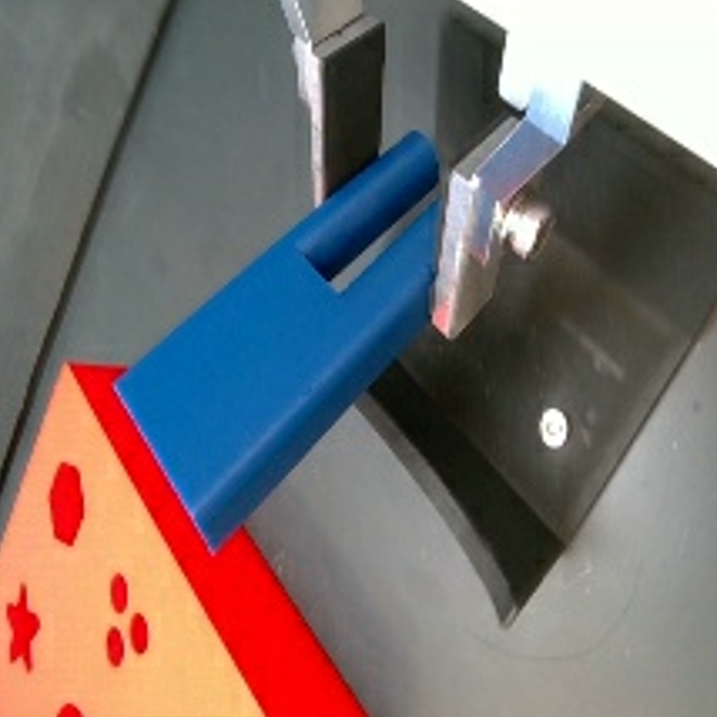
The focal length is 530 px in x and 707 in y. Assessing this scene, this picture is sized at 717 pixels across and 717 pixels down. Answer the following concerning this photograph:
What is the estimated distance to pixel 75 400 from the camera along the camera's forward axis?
0.949ft

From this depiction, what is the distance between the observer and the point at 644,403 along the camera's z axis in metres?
0.183

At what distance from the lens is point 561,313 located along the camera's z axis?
0.652ft

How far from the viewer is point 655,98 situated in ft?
0.222

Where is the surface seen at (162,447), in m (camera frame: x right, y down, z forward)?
(-0.043, 0.015, 0.115)

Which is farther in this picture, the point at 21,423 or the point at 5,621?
the point at 21,423

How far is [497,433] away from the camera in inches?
8.24

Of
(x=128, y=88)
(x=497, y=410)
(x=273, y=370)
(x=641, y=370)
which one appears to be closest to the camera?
(x=273, y=370)

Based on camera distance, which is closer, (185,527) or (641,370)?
(641,370)

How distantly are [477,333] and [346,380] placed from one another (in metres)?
0.103

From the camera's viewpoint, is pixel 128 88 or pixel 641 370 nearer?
pixel 641 370

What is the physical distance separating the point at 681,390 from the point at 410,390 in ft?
0.323

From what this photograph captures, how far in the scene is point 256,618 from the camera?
0.246 m

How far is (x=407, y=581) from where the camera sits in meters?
0.235

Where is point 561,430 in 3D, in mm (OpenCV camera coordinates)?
(75, 20, 192)

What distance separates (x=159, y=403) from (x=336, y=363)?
41 mm

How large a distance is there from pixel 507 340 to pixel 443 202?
10.0cm

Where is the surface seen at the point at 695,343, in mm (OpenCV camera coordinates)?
(118, -4, 181)

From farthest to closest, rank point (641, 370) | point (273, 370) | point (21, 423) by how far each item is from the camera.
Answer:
point (21, 423) > point (641, 370) > point (273, 370)

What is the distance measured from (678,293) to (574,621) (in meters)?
0.098

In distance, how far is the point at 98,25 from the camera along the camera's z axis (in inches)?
12.85

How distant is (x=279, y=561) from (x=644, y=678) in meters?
0.168

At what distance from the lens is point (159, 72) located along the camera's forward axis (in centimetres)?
34.2
